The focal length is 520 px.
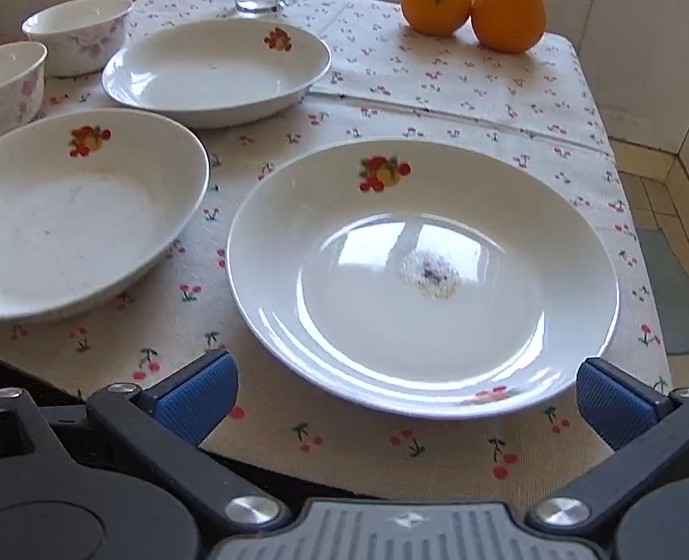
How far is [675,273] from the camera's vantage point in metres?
1.067

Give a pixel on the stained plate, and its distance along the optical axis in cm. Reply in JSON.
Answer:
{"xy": [424, 275], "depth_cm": 26.3}

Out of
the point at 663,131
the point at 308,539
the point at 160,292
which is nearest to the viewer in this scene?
the point at 308,539

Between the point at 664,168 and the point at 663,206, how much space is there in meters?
0.142

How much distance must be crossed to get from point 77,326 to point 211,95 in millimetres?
239

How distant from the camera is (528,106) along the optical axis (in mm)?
428

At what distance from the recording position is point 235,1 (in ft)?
1.831

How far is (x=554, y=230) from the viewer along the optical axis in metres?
0.265

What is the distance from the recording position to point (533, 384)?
0.201m

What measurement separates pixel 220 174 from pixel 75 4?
0.311 m

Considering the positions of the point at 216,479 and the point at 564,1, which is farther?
the point at 564,1

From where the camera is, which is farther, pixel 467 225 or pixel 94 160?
pixel 94 160

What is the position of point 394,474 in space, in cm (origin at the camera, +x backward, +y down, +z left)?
(-19.1, 7.4, -1.7)

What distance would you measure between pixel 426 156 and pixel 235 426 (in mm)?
188

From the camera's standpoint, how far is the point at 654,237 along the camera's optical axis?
115.2cm

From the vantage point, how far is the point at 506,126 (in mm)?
390

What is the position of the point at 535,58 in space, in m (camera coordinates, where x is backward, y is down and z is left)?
(-0.514, -0.243, -0.207)

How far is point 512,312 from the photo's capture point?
0.806ft
